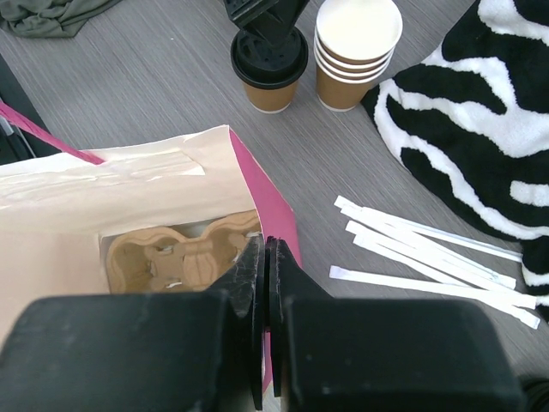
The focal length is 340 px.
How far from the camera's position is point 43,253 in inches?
10.47

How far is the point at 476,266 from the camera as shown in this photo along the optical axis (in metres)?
0.412

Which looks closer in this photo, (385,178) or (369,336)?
(369,336)

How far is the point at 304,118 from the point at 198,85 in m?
0.158

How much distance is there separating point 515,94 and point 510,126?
31mm

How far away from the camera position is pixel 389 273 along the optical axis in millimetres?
414

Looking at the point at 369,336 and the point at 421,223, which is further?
the point at 421,223

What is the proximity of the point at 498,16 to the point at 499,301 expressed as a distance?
317 mm

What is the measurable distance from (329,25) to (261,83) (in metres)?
0.092

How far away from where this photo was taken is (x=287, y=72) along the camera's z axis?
0.370m

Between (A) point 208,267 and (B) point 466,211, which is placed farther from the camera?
(B) point 466,211

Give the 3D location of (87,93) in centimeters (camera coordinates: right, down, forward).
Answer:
(-26.8, -15.9, 47.5)

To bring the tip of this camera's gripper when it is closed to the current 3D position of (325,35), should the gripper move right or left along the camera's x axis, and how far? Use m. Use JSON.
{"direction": "right", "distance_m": 0.054}

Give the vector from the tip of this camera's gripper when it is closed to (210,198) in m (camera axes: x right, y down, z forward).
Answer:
(-0.051, -0.024, 0.128)

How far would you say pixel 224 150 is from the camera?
0.543 feet

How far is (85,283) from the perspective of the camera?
0.315 meters

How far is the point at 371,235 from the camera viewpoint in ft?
1.381

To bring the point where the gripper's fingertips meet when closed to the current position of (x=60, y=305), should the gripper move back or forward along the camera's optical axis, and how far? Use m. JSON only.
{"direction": "back", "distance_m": 0.115}

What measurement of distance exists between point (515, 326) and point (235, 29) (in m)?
0.542

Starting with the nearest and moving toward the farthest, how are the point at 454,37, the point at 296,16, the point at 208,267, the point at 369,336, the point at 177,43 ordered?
the point at 369,336 < the point at 296,16 < the point at 208,267 < the point at 454,37 < the point at 177,43

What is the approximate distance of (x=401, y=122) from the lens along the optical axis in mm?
436

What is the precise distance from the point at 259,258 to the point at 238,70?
31.3 cm

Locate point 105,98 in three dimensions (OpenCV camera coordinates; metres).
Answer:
(-0.241, -0.152, 0.473)

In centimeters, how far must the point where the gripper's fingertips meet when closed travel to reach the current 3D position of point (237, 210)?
19.8

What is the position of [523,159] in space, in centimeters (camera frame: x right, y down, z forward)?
(25.1, -4.7, 33.6)

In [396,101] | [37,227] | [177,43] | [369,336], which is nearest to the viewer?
[369,336]

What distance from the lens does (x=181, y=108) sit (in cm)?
46.7
